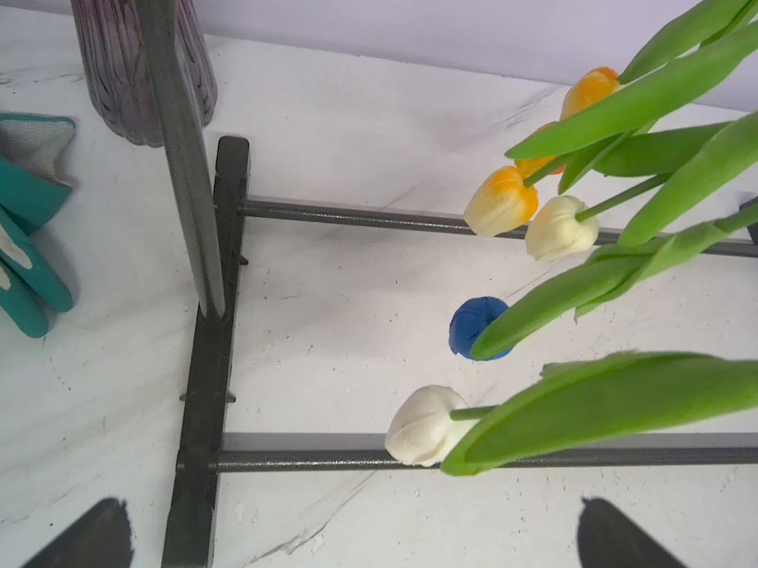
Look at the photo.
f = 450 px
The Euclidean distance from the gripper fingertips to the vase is 35.8cm.
